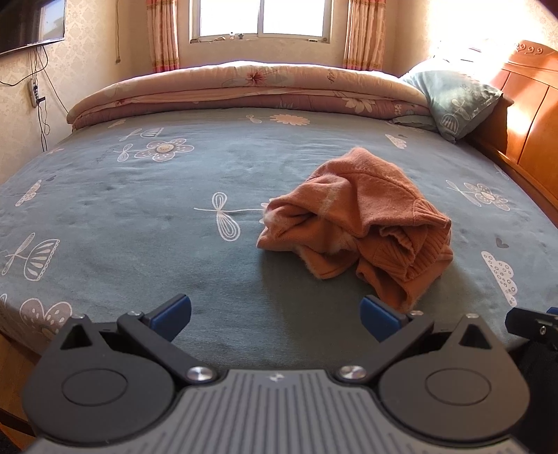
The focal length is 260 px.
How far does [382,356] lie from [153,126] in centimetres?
102.5

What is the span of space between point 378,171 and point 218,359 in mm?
296

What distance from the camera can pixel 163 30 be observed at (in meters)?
1.773

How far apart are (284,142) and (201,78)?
0.598 meters

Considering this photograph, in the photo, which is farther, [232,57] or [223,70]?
[232,57]

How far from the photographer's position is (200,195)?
475mm

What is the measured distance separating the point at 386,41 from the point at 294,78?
1857 mm

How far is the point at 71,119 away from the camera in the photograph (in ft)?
3.238

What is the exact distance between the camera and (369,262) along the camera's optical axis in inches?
12.23

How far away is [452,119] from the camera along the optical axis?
0.874m

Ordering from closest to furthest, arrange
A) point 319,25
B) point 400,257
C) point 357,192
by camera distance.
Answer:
1. point 400,257
2. point 357,192
3. point 319,25

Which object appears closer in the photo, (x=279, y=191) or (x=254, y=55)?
(x=279, y=191)

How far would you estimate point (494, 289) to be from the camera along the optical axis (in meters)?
0.314

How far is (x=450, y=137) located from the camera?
0.916 meters

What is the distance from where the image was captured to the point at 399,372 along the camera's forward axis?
0.185 feet

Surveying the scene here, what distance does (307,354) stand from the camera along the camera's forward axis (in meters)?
0.256

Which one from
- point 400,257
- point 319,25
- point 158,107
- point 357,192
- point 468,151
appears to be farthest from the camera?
point 319,25

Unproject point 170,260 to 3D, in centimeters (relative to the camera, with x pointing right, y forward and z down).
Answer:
(-15.0, 34.8, 3.5)

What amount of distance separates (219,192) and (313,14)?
2.613 m

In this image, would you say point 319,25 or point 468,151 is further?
point 319,25

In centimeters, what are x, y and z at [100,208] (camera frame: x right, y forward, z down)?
(-35.6, 44.1, -5.5)

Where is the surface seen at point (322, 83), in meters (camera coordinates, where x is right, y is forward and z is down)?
(0.200, 0.983, -0.659)

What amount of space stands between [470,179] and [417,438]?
2.830 feet
